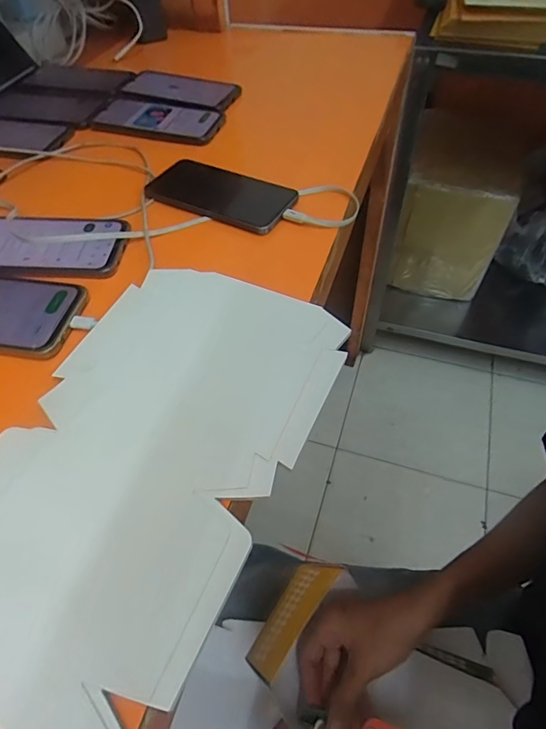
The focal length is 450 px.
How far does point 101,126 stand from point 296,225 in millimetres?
322

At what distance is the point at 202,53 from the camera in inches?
32.41

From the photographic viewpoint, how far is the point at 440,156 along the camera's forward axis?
1.22 meters

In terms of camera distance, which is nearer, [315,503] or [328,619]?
[328,619]

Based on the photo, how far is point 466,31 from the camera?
711mm

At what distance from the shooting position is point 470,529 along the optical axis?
1.03m

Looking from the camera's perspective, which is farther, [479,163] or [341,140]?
[479,163]

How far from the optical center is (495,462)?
3.641ft

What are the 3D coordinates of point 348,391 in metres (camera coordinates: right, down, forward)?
(0.218, 0.079, 1.286)

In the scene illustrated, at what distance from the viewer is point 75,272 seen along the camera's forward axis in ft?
1.35

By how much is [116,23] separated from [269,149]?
37.0 centimetres

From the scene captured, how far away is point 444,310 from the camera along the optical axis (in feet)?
4.23

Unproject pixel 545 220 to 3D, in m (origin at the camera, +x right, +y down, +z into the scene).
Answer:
(0.694, -0.365, 1.136)

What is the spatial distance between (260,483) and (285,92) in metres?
0.86

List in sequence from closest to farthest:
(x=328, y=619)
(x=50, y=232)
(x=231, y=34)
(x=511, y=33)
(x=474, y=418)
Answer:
(x=328, y=619), (x=50, y=232), (x=511, y=33), (x=231, y=34), (x=474, y=418)

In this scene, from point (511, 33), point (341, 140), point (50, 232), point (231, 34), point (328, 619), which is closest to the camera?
point (328, 619)

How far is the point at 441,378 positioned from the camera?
1292mm

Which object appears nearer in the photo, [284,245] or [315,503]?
[284,245]

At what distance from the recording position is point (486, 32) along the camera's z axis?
2.301ft

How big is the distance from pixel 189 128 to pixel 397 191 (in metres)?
0.84

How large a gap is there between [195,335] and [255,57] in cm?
71.9

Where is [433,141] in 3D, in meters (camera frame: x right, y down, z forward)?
(0.436, -0.604, 1.210)

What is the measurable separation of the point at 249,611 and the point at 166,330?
1.028ft
